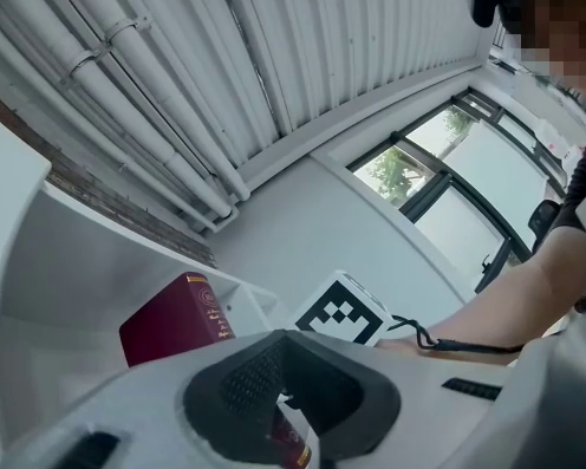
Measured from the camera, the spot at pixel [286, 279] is 104.0 cm away.
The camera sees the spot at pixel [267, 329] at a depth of 35.5 cm.
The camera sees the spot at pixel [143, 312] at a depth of 19.6 cm.
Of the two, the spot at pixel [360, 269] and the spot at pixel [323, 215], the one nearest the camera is the spot at pixel [360, 269].
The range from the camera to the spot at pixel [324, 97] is 131.6 cm.
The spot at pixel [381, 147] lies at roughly 168.9 cm from the camera.
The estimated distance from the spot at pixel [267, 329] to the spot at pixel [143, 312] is 24.4 cm.
